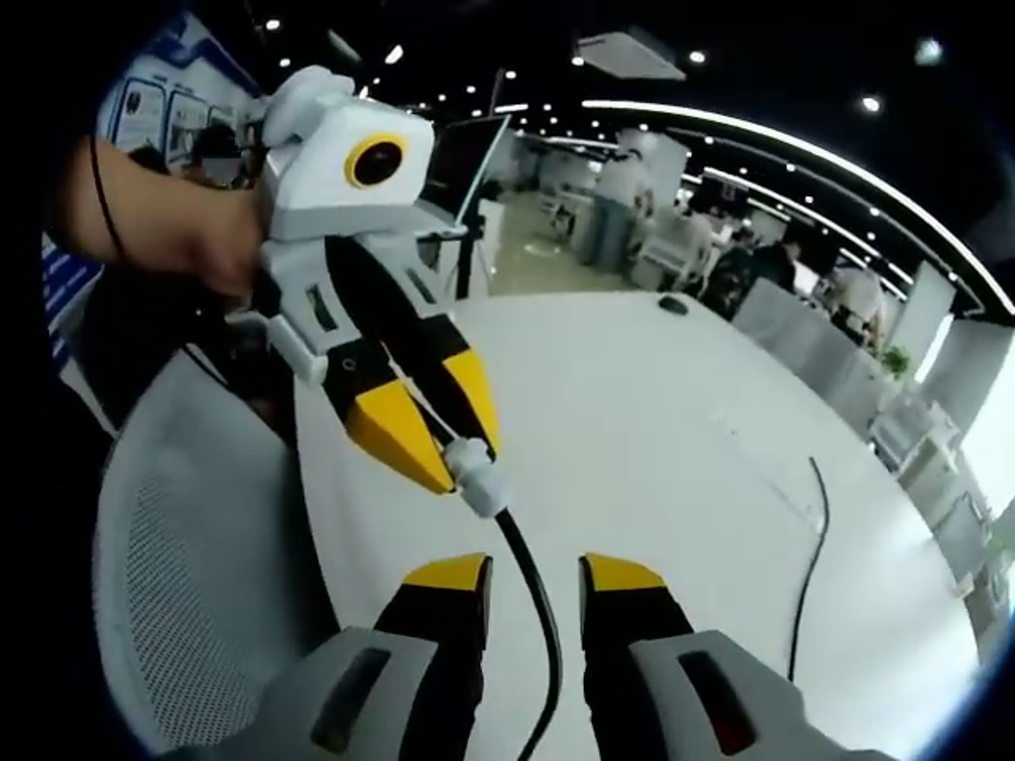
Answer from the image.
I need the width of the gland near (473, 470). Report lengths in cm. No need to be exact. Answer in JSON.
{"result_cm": 2}
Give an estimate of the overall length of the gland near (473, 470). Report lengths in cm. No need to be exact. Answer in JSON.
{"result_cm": 3}
